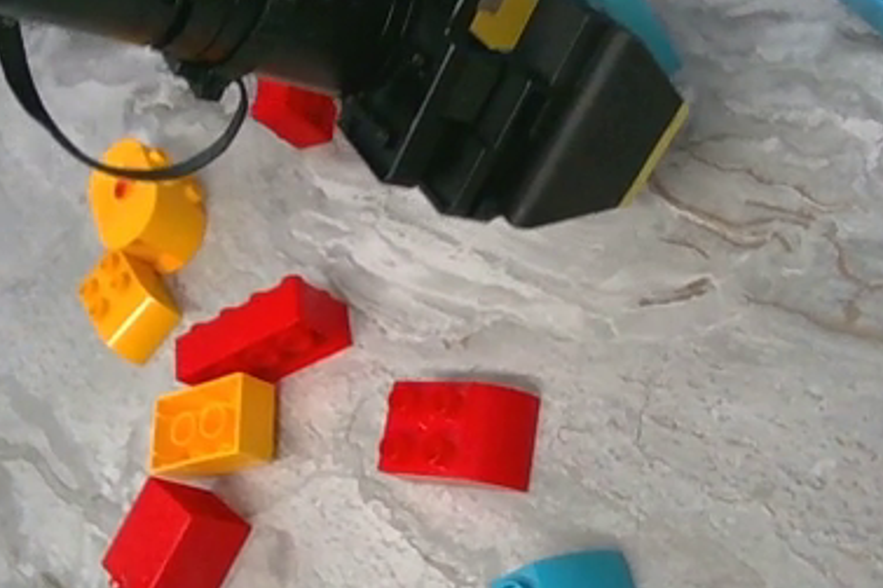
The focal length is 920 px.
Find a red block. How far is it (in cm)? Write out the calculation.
Pixel: (172, 554)
Edge pixels: (124, 525), (222, 580)
Size in pixels = sqrt((222 - 124)^2 + (580 - 525)^2) = 112 px
True size: about 4.2 cm
Distance from the camera = focal length * true size / size in pixels = 920 * 4.2 / 112 = 34.5 cm
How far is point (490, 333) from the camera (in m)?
0.322
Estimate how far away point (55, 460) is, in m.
0.431
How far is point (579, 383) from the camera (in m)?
0.297
